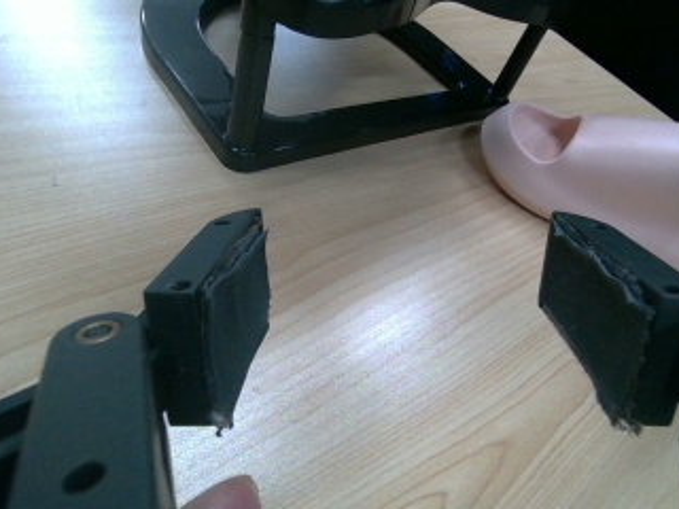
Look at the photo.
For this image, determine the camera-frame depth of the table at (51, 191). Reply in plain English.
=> The table at (51, 191) sits about 22.2 cm away.
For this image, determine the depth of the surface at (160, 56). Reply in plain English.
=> The surface at (160, 56) sits about 29.4 cm away.
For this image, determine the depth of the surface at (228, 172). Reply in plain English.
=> The surface at (228, 172) sits about 26.0 cm away.
